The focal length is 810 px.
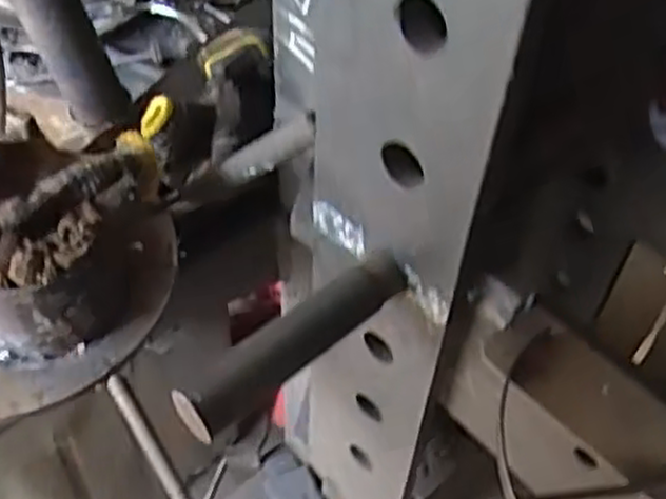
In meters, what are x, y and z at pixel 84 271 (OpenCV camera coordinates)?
(-0.154, 0.013, 0.508)

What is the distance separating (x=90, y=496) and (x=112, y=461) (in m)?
0.133

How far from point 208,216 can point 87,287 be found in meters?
0.244

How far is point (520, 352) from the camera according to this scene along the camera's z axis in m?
0.425

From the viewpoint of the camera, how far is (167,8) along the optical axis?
85.6 cm

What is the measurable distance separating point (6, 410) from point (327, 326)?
0.223 metres

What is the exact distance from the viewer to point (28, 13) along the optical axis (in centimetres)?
64.0

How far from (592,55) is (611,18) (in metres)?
0.032

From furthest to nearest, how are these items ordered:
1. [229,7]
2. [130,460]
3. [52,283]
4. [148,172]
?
1. [130,460]
2. [229,7]
3. [148,172]
4. [52,283]

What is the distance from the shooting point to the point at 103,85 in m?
0.752

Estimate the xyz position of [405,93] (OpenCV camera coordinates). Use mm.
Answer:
(37, -81, 419)

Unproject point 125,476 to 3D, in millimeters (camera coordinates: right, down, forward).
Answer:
(-321, 352, 1268)

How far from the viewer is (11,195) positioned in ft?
1.679

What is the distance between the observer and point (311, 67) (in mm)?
612

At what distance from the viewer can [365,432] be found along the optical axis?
714 mm

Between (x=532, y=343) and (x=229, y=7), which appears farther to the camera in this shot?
(x=229, y=7)

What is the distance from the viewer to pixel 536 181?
2.113ft

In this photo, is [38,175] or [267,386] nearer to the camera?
[267,386]

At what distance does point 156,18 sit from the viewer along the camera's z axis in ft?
2.825

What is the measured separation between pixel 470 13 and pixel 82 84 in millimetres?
442

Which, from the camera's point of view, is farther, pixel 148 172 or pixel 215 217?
pixel 215 217

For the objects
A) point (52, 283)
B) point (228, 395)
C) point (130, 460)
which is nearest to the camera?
point (228, 395)

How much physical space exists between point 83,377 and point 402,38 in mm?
319
